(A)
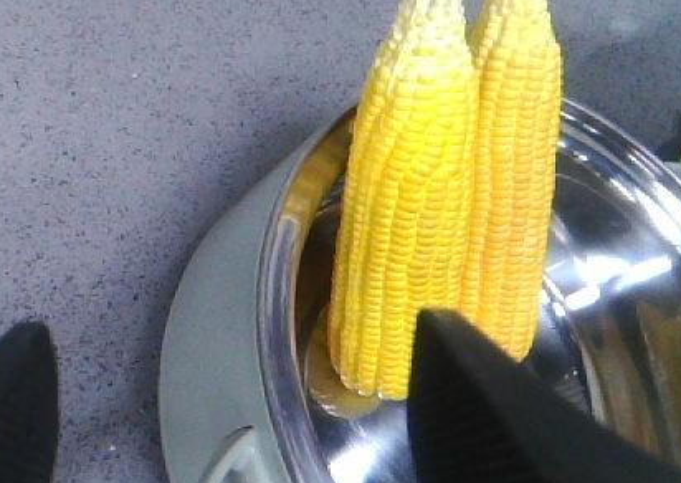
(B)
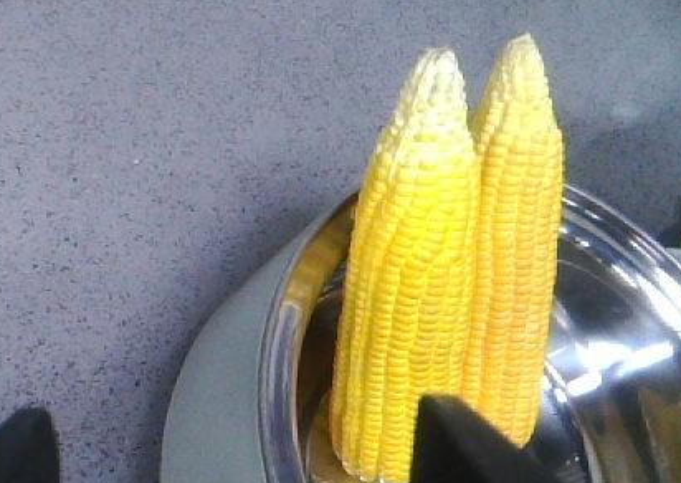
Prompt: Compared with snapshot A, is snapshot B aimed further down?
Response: No.

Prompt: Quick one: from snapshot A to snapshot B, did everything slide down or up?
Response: Down.

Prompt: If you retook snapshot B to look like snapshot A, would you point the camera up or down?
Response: Down.

